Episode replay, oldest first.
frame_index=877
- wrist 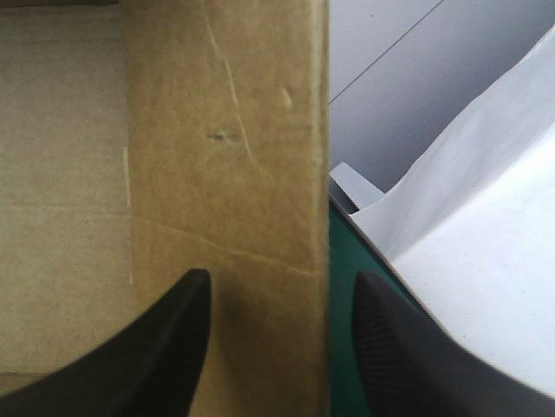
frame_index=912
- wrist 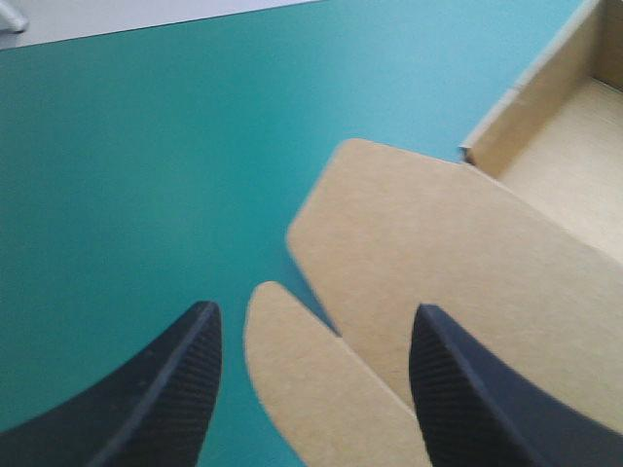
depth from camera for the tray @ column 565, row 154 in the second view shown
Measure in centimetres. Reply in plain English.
Somewhere near 42.7 cm.

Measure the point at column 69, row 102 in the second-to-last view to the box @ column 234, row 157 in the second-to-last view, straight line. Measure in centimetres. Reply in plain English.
approx 12.7 cm

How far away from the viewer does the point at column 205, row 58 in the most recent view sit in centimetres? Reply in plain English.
Looks like 59.1 cm.

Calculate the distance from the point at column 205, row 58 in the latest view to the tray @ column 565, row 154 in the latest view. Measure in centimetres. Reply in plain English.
Estimated: 41.3 cm.

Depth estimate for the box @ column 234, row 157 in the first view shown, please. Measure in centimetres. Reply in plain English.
Maybe 12.2 cm.

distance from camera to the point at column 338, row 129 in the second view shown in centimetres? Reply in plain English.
About 50.1 cm from the camera.

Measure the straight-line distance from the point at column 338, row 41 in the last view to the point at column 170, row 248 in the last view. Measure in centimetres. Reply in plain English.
They're about 29.4 cm apart.

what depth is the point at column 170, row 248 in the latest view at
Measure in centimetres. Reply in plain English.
Its depth is about 49.8 cm.

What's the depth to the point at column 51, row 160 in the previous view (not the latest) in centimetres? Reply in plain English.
Around 21.2 cm.

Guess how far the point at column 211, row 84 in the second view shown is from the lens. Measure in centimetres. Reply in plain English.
Its depth is about 57.1 cm.

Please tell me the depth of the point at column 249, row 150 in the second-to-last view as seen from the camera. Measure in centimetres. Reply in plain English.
It's about 11.6 cm away.

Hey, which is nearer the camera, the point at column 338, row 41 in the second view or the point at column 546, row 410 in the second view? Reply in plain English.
It's the point at column 546, row 410 in the second view.

